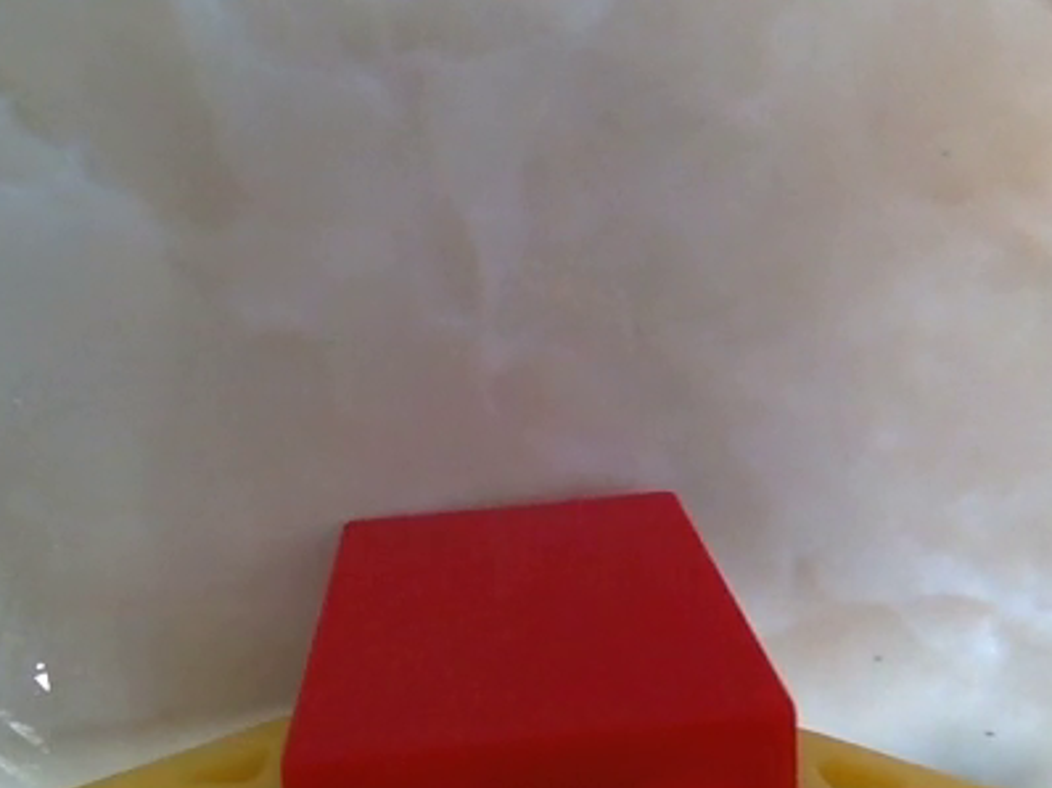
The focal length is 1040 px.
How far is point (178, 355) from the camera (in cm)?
9.0
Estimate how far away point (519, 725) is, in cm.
6.7
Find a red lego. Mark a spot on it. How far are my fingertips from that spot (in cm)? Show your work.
Where the fingertips would meet: pixel (546, 772), depth: about 9.4 cm
Red lego: pixel (540, 752), depth: about 6.6 cm
Forward = object depth - fingertip depth = 6.6 - 9.4 = -2.8 cm
Right of the fingertips: about -0.1 cm
Down from the fingertips: about -1.1 cm
Total distance = sqrt(forward^2 + right^2 + down^2) = sqrt((-2.8)^2 + (-0.1)^2 + (-1.1)^2) = 3.0 cm
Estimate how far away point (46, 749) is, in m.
0.097
